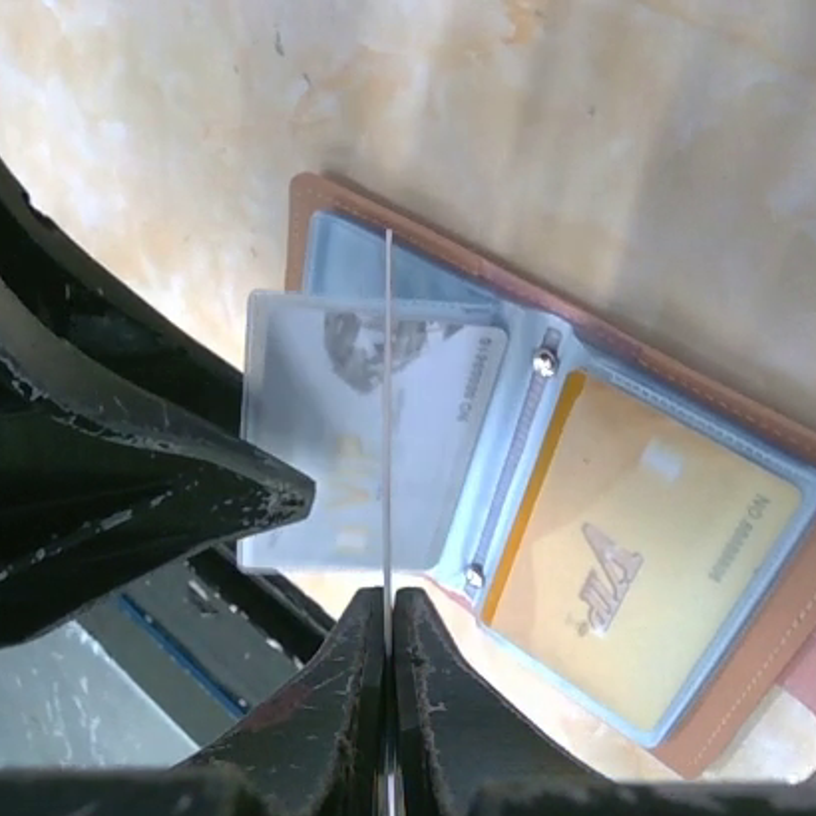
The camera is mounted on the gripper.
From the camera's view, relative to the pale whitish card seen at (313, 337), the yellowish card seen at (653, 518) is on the right.
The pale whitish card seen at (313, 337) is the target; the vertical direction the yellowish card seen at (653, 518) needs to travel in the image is up.
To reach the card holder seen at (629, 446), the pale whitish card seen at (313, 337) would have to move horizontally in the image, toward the right.
